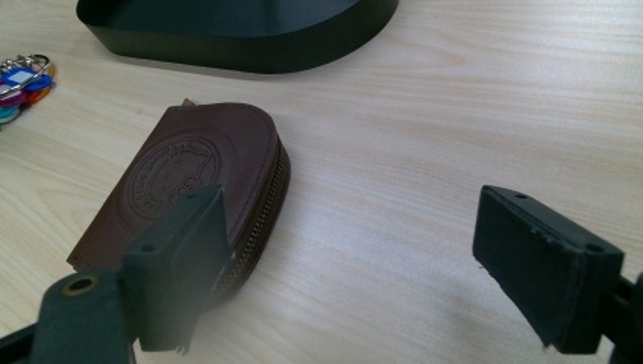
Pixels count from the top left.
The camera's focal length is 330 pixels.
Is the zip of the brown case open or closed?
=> The zip of the brown case appears to be closed.
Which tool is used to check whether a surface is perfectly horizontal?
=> A spirit level
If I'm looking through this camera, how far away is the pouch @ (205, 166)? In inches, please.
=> ~6.3 inches
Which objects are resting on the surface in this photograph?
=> A brown case, a dark tray, and colourful keys or tags
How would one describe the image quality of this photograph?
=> Slightly soft and grainy
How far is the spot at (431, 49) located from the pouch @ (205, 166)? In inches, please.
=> ~5.9 inches
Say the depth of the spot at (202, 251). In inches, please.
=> ~3.1 inches
